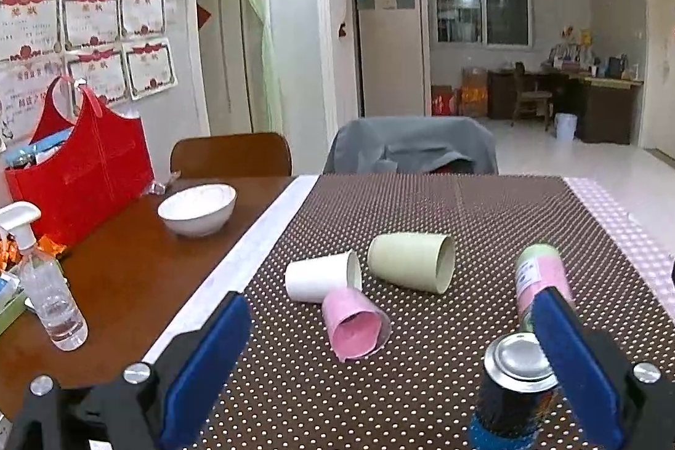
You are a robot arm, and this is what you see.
Query: If tape were laid horizontally from the left edge of the picture, which would it reach only using more tape, the white cup at pixel <309, 279> or the pale green cup at pixel <415, 260>?
Result: the pale green cup
Query: Would moving the gripper leftward in the image take it from the pale green cup at pixel <415, 260> toward the white cup at pixel <309, 279>?
Result: yes
